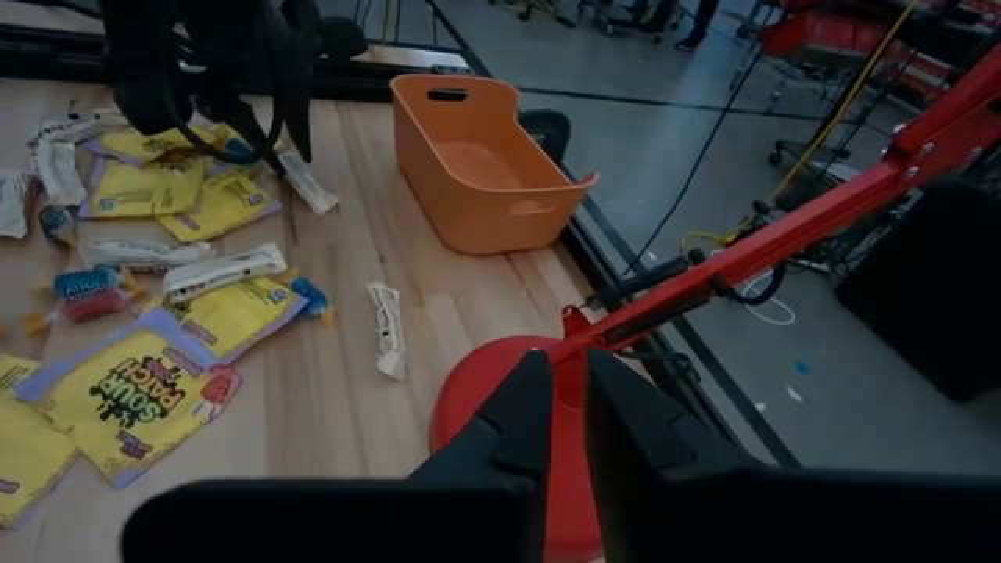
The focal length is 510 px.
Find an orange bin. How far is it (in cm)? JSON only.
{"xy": [498, 196], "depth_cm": 39.4}
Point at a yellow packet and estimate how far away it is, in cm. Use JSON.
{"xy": [235, 204], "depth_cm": 40.6}
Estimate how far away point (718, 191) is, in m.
2.654
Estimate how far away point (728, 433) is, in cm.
34.5
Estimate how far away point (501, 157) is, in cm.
56.5
